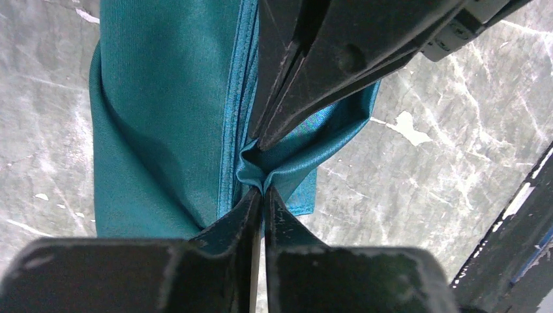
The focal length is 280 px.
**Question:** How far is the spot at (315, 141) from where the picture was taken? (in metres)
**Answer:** 0.164 metres

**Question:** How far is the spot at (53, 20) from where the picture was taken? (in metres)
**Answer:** 0.127 metres

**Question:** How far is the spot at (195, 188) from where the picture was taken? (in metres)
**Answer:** 0.160 metres

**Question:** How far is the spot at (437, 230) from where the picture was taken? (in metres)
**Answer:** 0.226 metres

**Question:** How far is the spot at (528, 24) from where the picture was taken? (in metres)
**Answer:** 0.172 metres

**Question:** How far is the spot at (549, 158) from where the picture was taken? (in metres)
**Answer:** 0.219 metres

